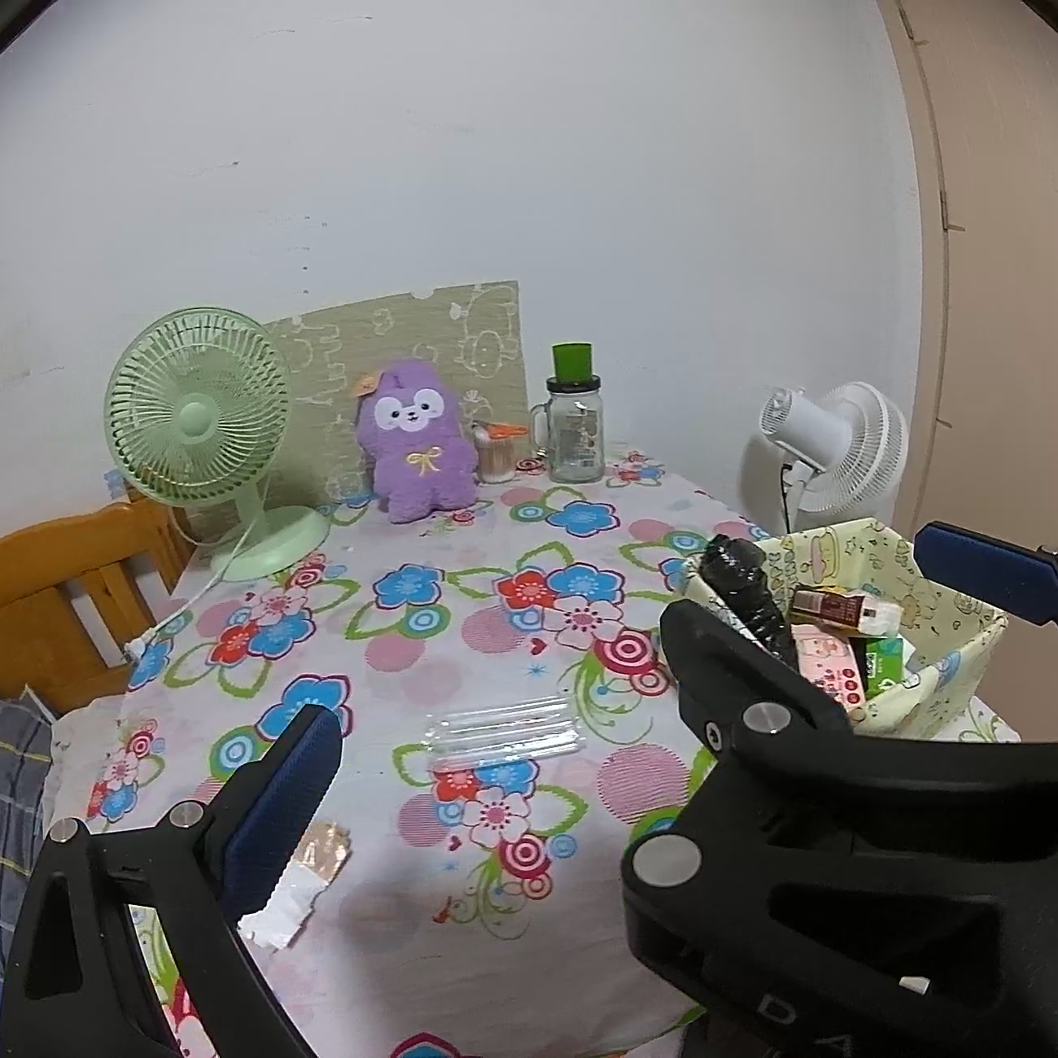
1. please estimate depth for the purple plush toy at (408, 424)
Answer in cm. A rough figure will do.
60
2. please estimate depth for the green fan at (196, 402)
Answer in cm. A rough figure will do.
38
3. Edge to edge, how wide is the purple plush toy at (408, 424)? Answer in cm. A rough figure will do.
12
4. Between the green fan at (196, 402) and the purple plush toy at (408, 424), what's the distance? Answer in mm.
274
